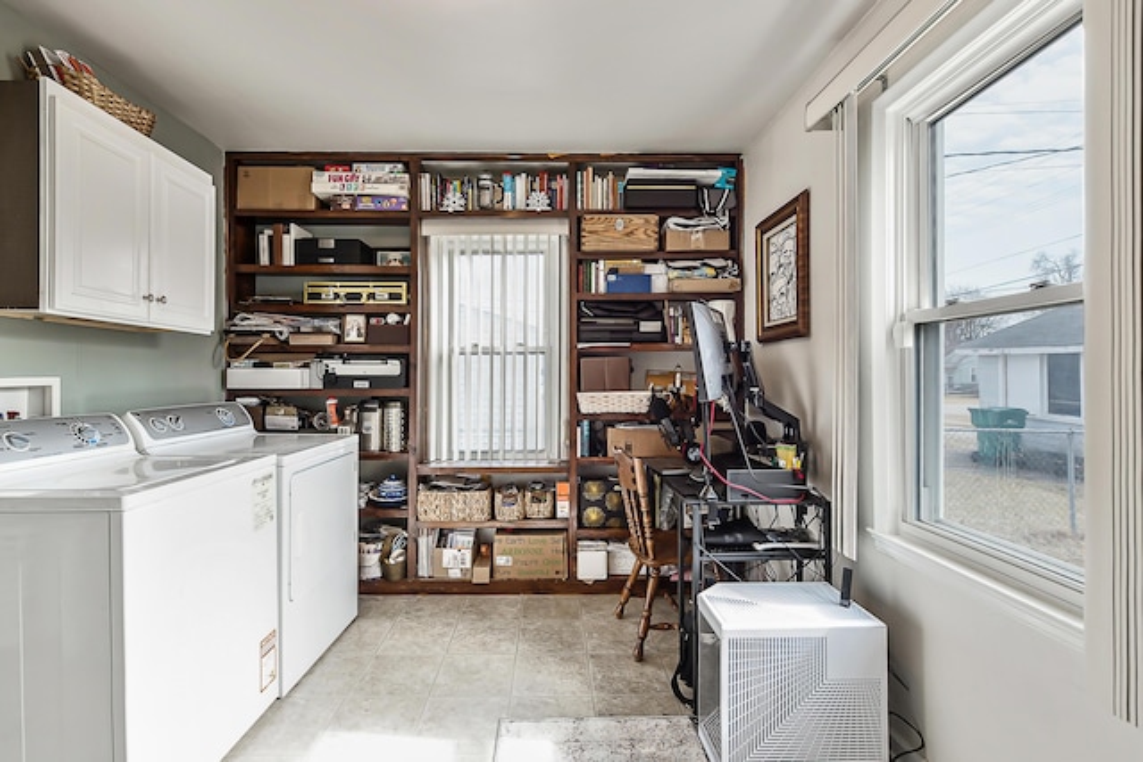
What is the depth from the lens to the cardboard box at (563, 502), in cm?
338.3
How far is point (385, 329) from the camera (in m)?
3.395
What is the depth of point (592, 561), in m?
3.338
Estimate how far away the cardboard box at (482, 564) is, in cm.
334.6
